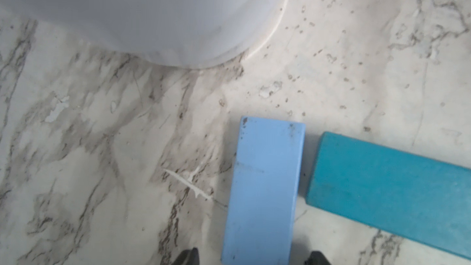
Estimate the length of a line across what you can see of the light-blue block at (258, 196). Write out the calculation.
Physical size ~ 2.8 cm
Edges: (230, 193), (295, 202)
Size in pixels = sqrt((295 - 230)**2 + (202 - 193)**2) = 66 px
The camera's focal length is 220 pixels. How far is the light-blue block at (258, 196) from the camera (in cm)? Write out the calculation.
Depth = focal length * physical size / size in pixels = 220 * 2.8 / 66 = 9.3 cm
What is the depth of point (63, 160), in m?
0.14
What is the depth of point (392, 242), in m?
0.10
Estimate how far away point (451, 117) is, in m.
0.10
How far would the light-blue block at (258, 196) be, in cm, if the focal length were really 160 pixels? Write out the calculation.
Depth = focal length * physical size / size in pixels = 160 * 2.8 / 66 = 6.8 cm
